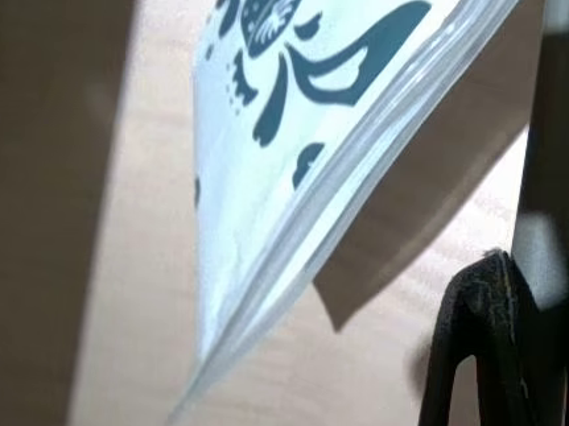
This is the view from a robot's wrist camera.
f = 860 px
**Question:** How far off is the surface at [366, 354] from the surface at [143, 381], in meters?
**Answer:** 0.08

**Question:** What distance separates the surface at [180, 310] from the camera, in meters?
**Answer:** 0.30

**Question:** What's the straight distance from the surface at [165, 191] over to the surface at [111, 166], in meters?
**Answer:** 0.02

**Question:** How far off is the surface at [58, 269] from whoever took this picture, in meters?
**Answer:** 0.32

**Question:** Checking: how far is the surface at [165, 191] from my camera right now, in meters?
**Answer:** 0.30

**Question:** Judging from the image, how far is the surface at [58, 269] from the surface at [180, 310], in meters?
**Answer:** 0.05

